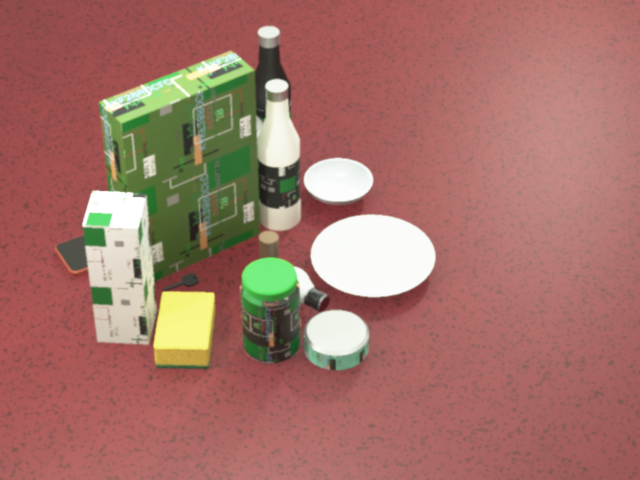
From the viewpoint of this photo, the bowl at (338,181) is 238 centimeters away.
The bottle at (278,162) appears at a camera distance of 222 centimeters.
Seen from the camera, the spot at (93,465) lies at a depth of 196 centimeters.
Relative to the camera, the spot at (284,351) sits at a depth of 208 centimeters.
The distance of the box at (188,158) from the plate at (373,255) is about 31 centimeters.
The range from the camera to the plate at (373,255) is 225 centimeters.
